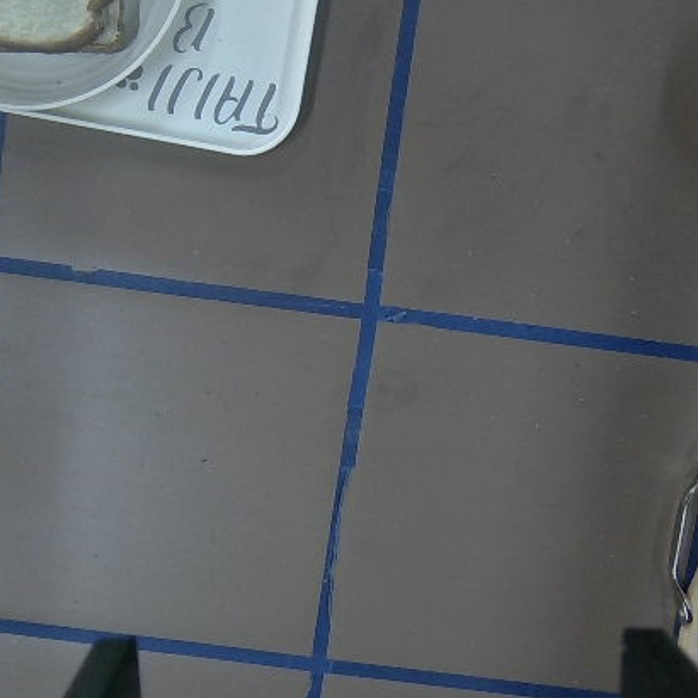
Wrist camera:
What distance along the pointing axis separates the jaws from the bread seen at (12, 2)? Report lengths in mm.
308
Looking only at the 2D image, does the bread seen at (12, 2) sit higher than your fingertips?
yes
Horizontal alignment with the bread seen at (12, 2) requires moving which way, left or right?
left
